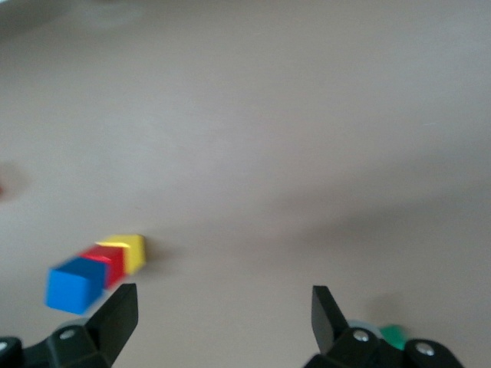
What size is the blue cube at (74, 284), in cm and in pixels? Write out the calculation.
Physical size: about 6.9 cm
Edges: (70, 312), (80, 257)
Size in the image = sqrt((80 - 70)^2 + (312 - 257)^2) = 56 px
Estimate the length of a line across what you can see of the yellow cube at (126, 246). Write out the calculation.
Physical size: about 6.9 cm
Edges: (115, 234), (143, 264)
Size in the image = sqrt((143 - 115)^2 + (264 - 234)^2) = 41 px
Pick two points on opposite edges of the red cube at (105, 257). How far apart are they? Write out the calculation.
Physical size: about 6.3 cm
Edges: (96, 245), (121, 278)
Size in the image = sqrt((121 - 96)^2 + (278 - 245)^2) = 41 px
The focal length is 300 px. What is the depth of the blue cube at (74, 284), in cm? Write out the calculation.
Depth = focal length * physical size / size in the image = 300 * 6.9 / 56 = 37.0 cm
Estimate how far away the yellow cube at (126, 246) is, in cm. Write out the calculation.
Depth = focal length * physical size / size in the image = 300 * 6.9 / 41 = 50.5 cm
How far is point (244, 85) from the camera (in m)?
0.46
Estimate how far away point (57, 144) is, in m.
0.49
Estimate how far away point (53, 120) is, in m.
0.49
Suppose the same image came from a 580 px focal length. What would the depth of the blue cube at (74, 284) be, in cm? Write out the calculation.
Depth = focal length * physical size / size in the image = 580 * 6.9 / 56 = 71.5 cm
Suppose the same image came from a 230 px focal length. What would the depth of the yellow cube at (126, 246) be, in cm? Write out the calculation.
Depth = focal length * physical size / size in the image = 230 * 6.9 / 41 = 38.7 cm
